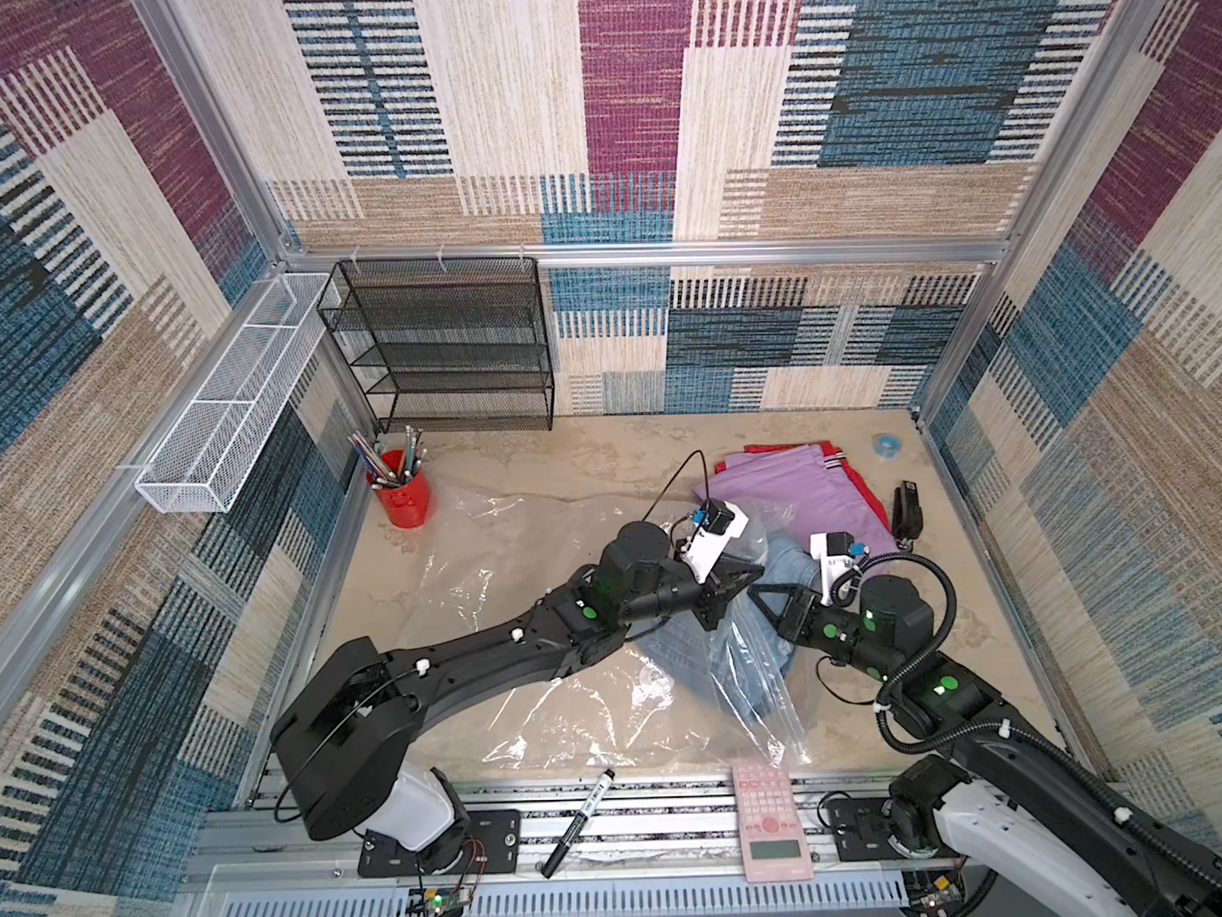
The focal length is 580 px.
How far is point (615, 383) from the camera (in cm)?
119.7
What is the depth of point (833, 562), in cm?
71.8
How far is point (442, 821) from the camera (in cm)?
62.1
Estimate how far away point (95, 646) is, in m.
0.619
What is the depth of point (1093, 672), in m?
0.839
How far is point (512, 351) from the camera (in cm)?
113.6
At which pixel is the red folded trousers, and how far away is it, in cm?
(830, 452), 110.5 cm
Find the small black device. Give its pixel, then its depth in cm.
(906, 526), 100.1 cm
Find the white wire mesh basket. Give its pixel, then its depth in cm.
(208, 453), 72.5 cm
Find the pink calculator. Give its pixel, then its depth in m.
(774, 840), 0.741 m
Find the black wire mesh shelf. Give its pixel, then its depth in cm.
(442, 343), 111.8 cm
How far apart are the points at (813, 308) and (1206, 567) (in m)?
0.669
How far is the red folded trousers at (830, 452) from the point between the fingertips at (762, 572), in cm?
46.5
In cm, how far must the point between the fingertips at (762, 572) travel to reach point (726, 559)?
6.3
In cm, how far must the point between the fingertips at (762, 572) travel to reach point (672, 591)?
14.1
